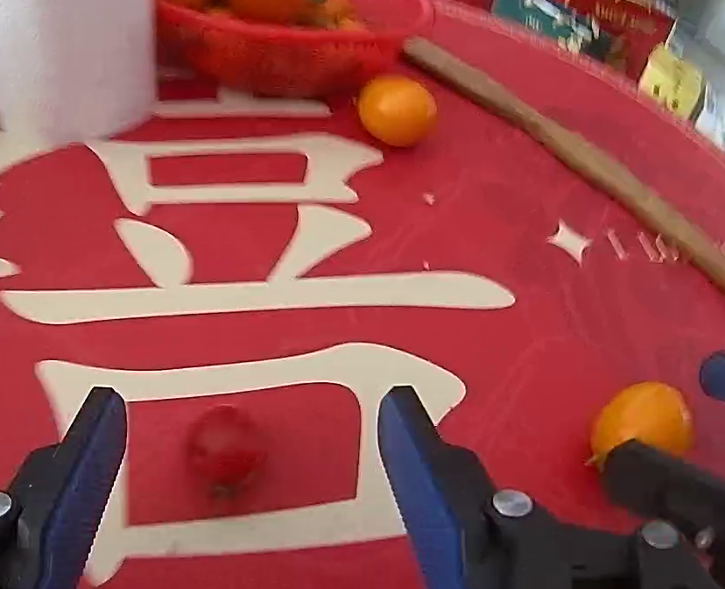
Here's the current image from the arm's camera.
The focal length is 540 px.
For this image, determine the depth of the paper towel roll at 63,16.
Seen from the camera, the paper towel roll at 63,16 lies at a depth of 162 millimeters.

Guess how far the small red tomato at 225,451 is from the lens.
The image puts the small red tomato at 225,451 at a depth of 129 millimeters.

Compare the point at 619,140 with the loose orange at 397,109: which one is closer to the camera?
Depth-wise, of the point at 619,140 and the loose orange at 397,109, the nearer is the loose orange at 397,109.

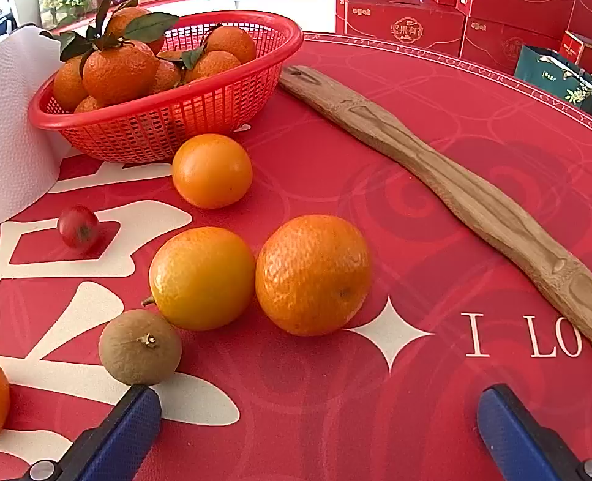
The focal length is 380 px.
For this image, determine the depth of the long wooden back scratcher at 511,232.
Seen from the camera, the long wooden back scratcher at 511,232 lies at a depth of 144 millimeters.

Guess how far the brown round fruit at 139,347 is from the lens.
The image puts the brown round fruit at 139,347 at a depth of 105 millimeters.

Compare the point at 228,125 with the point at 491,353: which one is closer to the camera?
Depth-wise, of the point at 228,125 and the point at 491,353, the nearer is the point at 491,353.

